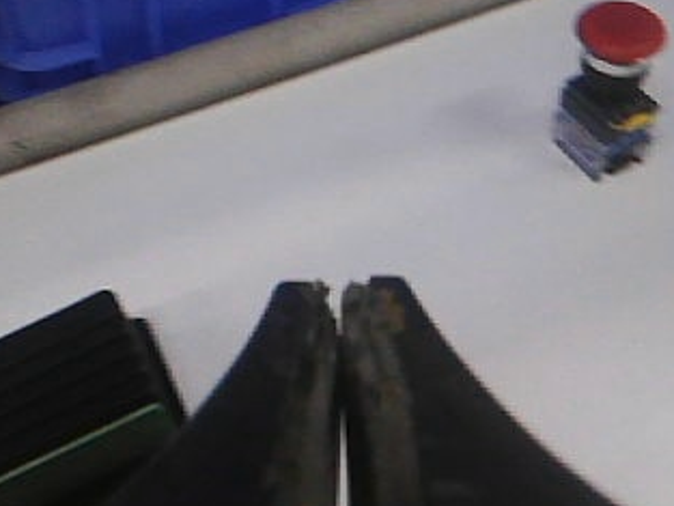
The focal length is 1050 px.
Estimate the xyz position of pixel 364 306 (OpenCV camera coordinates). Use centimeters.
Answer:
(0.3, 0.6, 11.6)

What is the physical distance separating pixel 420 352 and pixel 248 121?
431 mm

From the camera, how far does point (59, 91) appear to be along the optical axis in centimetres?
48.5

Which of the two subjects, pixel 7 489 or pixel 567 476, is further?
pixel 7 489

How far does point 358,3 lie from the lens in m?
0.530

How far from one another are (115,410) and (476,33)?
29.8 cm

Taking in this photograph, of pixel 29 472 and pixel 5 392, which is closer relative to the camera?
pixel 29 472

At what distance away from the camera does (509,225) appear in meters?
0.478

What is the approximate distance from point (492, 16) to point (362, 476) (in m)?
0.505

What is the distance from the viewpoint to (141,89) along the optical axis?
1.647 feet

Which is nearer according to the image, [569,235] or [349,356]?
[349,356]

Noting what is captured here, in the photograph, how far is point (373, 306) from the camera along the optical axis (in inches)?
4.55

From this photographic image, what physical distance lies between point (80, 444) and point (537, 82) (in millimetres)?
319

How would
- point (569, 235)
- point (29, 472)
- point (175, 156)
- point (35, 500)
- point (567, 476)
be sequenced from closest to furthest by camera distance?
1. point (567, 476)
2. point (29, 472)
3. point (35, 500)
4. point (569, 235)
5. point (175, 156)

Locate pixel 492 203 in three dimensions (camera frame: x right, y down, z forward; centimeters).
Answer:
(7.1, -2.3, 48.6)

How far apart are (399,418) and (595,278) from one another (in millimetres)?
379

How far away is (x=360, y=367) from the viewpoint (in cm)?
10.8

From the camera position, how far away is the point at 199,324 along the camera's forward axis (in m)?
0.447

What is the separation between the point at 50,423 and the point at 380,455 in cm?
30.5

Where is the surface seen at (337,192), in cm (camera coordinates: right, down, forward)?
(0.0, -2.8, 49.2)

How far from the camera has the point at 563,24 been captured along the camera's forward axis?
572 mm

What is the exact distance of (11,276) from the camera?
46.4 centimetres

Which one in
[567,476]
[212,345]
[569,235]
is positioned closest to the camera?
[567,476]
